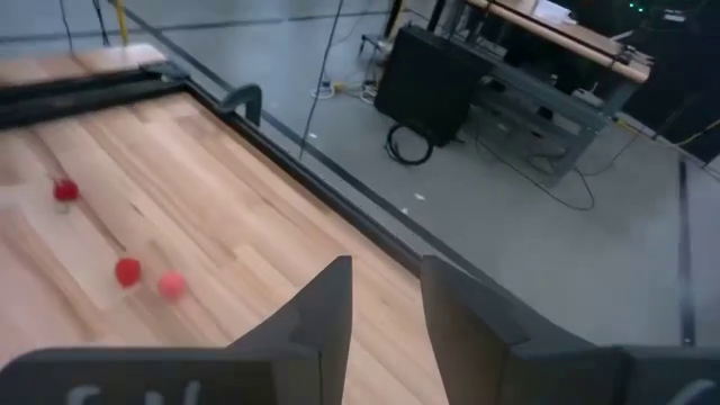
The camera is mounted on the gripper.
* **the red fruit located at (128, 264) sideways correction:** left by 24 cm
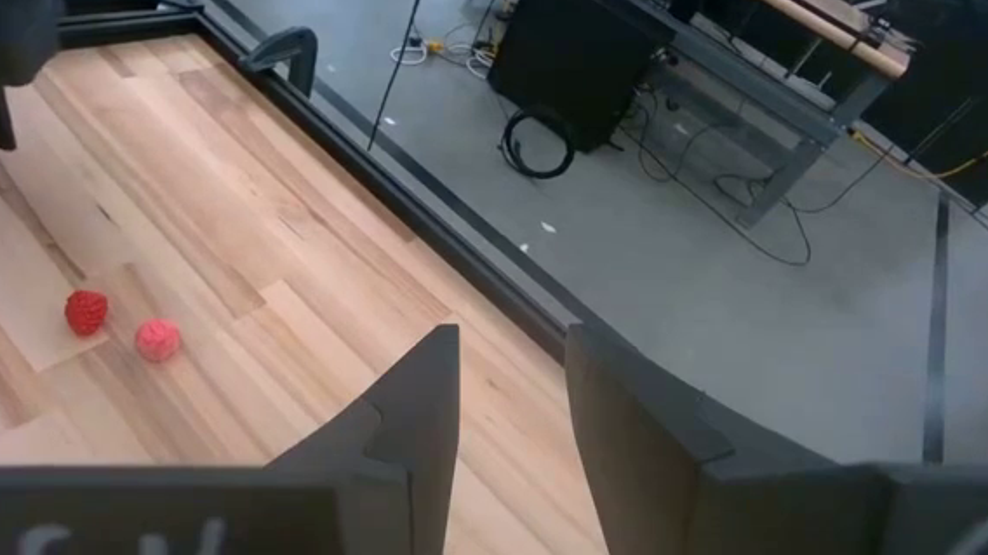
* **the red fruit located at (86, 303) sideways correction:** left by 25 cm
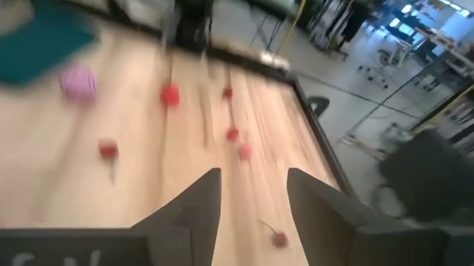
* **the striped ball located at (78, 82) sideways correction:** left by 26 cm
